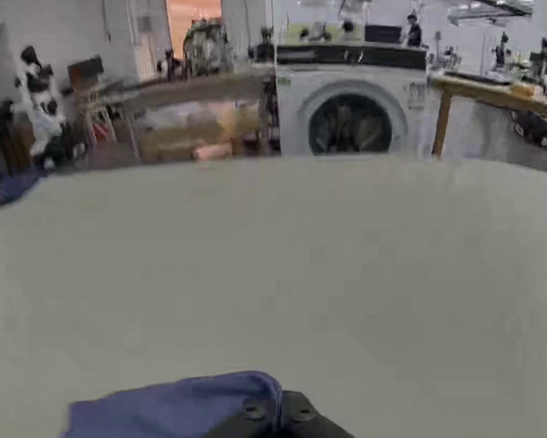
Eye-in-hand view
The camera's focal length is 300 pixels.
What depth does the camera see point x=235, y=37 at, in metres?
around 5.216 m
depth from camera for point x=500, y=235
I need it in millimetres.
around 418 mm
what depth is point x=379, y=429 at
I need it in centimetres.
around 20.8 cm
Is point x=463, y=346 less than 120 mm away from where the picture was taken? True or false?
false
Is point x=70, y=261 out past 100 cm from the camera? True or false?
false
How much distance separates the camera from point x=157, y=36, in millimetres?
around 5220 mm
